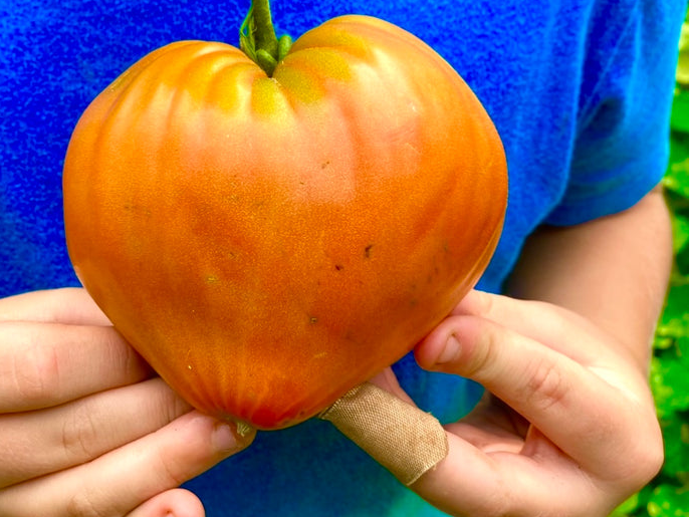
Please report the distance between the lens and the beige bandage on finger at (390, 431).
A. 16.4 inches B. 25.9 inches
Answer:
A.
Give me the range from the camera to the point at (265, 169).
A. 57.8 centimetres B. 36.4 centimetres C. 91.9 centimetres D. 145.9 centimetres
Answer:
B.
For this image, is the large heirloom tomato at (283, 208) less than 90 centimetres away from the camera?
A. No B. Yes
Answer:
B.
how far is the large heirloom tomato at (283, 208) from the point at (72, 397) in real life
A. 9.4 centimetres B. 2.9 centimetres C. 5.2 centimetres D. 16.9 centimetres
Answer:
A.
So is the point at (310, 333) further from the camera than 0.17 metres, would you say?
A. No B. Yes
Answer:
B.
